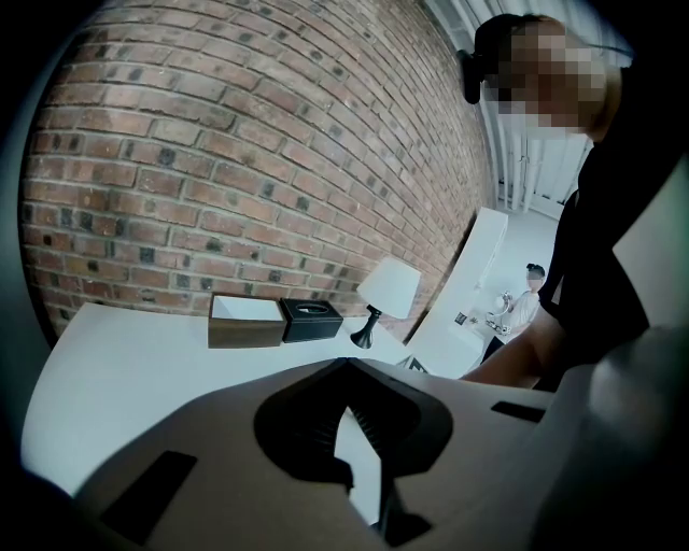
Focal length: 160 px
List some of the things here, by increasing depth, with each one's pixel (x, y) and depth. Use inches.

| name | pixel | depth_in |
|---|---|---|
| brown wooden box | [222, 334] | 12.9 |
| black tissue box | [307, 320] | 18.9 |
| table lamp | [391, 288] | 20.9 |

